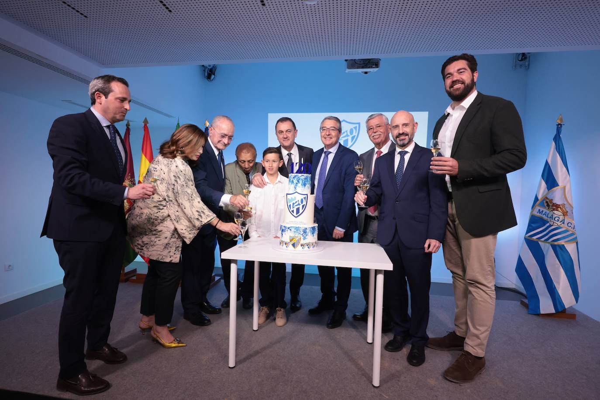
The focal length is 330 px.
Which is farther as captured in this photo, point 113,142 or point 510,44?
point 510,44

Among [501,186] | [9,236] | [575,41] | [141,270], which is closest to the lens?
[501,186]

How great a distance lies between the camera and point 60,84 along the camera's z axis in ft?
10.8

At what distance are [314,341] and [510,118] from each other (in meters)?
2.19

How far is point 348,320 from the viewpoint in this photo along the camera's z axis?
320 centimetres

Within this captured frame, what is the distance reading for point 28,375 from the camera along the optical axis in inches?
84.4

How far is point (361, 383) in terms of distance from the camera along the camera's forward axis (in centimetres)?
214

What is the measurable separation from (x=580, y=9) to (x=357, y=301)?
323cm

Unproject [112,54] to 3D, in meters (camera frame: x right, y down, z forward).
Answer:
(-1.87, -1.44, 3.25)

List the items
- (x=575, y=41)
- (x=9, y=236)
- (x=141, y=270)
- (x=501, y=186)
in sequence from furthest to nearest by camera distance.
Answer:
(x=141, y=270)
(x=9, y=236)
(x=575, y=41)
(x=501, y=186)

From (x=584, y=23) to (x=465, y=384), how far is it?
2790 mm

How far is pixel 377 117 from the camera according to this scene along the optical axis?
3074mm

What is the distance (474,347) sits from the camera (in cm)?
222

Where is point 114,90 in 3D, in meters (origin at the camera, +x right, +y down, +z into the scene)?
(-1.16, -0.69, 2.04)

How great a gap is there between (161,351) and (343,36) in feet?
9.76

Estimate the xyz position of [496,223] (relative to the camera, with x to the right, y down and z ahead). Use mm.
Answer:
(1278, 155, 2119)

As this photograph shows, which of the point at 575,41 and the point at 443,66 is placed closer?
the point at 443,66

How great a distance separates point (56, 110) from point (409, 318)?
16.0 feet

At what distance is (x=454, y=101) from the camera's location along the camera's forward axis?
231 centimetres

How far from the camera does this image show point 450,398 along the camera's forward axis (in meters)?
2.00

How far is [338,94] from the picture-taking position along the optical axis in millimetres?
5219

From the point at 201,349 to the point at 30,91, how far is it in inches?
131

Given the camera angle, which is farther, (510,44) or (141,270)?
(141,270)
